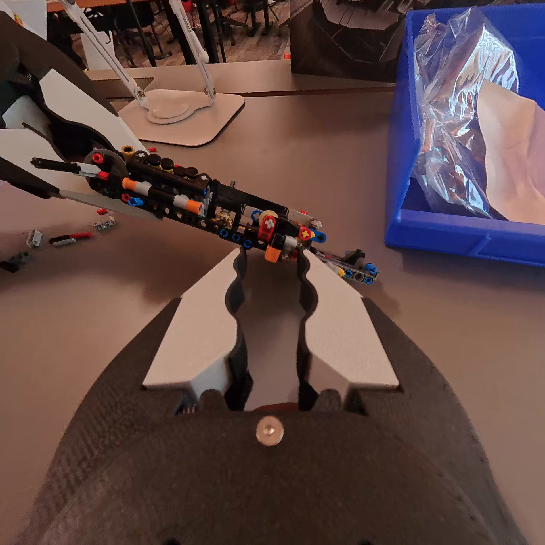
(1) depth from camera for the point at (476, 358)
(a) 49.0 cm
(b) 28.4 cm
(c) 16.5 cm
(d) 9.5 cm
Solution: c
(2) If I'm looking through this camera, how far away is the point at (517, 238)?
(a) 3.9 cm
(b) 6.1 cm
(c) 9.8 cm
(d) 15.6 cm
Solution: d
(3) distance camera the point at (227, 252)
(a) 23.7 cm
(b) 15.9 cm
Solution: a
